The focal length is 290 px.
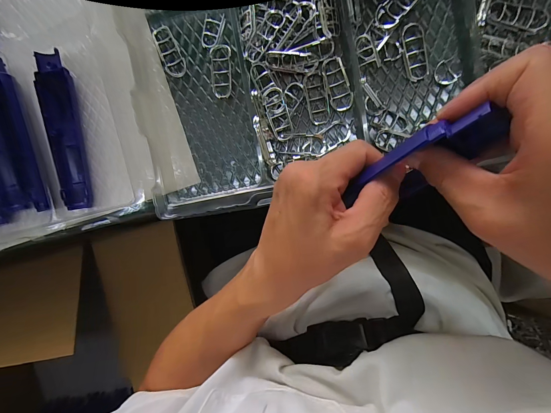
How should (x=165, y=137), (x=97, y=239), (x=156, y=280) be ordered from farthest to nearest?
(x=156, y=280) → (x=97, y=239) → (x=165, y=137)

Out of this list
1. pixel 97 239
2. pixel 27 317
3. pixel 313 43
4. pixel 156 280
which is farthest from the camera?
pixel 27 317

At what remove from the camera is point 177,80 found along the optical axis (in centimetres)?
30.9

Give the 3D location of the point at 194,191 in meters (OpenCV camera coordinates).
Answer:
(-0.089, -0.017, 0.315)

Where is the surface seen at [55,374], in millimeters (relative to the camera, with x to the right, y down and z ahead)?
(-500, 384, 654)

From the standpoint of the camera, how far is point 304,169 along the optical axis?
0.195 meters

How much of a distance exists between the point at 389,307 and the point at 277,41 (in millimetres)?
281

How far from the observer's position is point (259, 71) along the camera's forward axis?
0.957 ft

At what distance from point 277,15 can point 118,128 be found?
19.8 cm

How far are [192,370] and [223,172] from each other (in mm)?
200

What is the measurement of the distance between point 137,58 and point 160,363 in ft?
1.049

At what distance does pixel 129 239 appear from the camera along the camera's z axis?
1.824 feet

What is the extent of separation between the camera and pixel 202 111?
0.311 meters

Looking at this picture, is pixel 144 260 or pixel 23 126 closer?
pixel 23 126

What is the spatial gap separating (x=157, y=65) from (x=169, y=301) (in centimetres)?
52.0

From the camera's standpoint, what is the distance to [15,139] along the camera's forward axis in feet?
1.059

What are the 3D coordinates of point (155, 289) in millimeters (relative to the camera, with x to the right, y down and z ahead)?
(-260, 180, 623)

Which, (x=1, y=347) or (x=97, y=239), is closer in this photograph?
(x=97, y=239)

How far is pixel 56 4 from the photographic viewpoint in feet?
1.062

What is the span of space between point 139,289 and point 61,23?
459mm

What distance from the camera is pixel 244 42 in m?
0.283

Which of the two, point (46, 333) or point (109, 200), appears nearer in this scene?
point (109, 200)

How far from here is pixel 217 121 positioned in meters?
0.310
